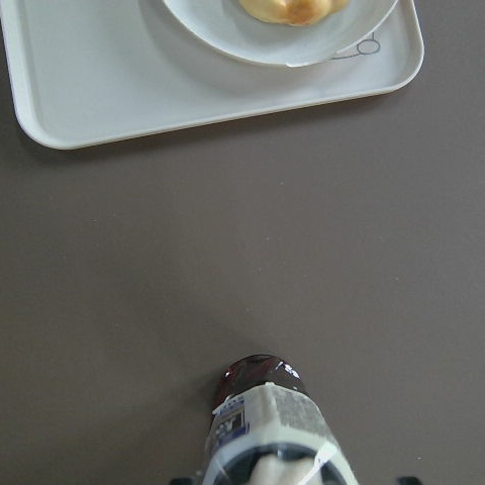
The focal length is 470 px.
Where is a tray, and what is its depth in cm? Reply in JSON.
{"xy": [104, 71], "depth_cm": 35.4}
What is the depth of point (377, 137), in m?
0.363
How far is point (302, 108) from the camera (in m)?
0.362
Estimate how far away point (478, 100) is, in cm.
37.0
